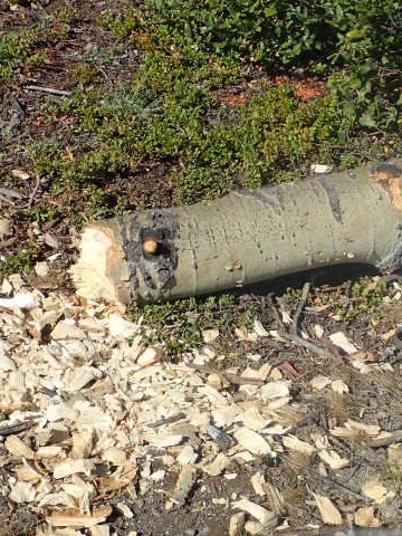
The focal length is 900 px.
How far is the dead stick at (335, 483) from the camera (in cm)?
364.6
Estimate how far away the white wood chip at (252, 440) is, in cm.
375.8
